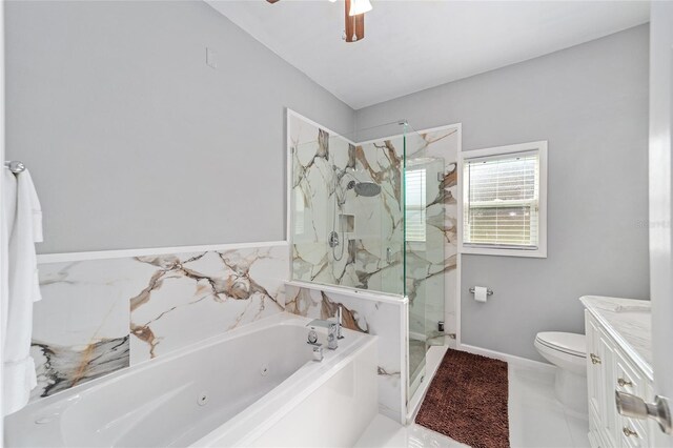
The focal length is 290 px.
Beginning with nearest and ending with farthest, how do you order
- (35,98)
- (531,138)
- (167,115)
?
(35,98)
(167,115)
(531,138)

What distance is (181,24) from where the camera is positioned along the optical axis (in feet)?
5.64

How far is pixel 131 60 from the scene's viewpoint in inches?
59.7

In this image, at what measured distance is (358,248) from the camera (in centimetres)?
252

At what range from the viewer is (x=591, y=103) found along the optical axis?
7.26ft

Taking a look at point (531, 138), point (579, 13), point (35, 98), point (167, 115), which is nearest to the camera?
point (35, 98)

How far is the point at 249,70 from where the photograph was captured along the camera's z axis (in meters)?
2.12

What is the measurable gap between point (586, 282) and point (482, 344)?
3.18ft

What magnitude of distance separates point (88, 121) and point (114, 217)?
46 cm

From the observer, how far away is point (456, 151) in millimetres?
2771

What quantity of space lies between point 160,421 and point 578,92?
3493 millimetres

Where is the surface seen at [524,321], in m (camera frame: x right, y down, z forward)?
(1.59, 0.82, 2.48)

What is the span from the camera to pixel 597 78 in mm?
2189

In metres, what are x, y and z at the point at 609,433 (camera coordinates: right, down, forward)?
(1.27, 0.98, 1.37)

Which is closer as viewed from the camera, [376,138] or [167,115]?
[167,115]

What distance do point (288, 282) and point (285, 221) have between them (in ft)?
1.61

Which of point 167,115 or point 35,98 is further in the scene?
point 167,115

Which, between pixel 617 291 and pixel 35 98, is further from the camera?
pixel 617 291

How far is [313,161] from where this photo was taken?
2643 millimetres

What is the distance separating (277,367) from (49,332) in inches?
49.0

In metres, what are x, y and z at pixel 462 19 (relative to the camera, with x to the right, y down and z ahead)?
(0.87, -1.41, 2.03)

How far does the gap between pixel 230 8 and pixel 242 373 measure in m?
2.37

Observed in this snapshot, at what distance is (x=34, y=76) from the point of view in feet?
4.07
